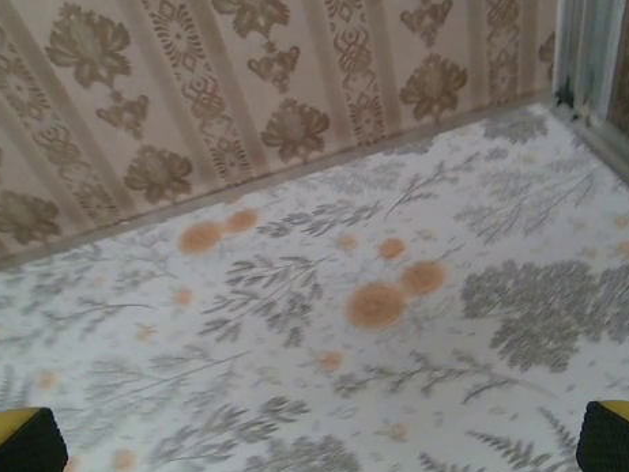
Please determine how far apart pixel (357, 129) and pixel (466, 298) are. (in m)
0.231 m
Depth of pixel (466, 298) from the viewer in m?
0.368 m
What is the depth value of pixel (357, 129) in m?
0.532 m
I need to know if pixel (139, 465) is closer than 0.7 m to the camera.
Yes
How long would a straight line from pixel (605, 342) to pixel (553, 431) be in m?
0.069 m
I'd like the distance from the camera to pixel (605, 342). (in m)
0.322 m
